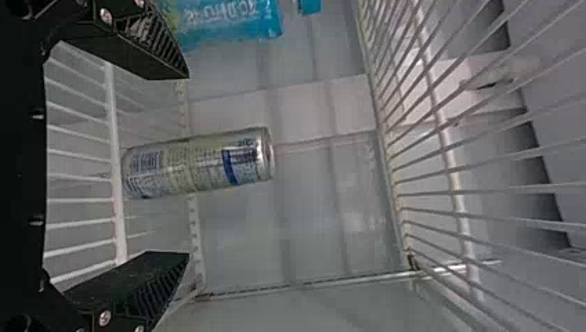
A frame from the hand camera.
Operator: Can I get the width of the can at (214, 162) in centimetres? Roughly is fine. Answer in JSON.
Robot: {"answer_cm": 5}
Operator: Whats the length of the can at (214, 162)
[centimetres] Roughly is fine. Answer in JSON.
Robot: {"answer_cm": 13}
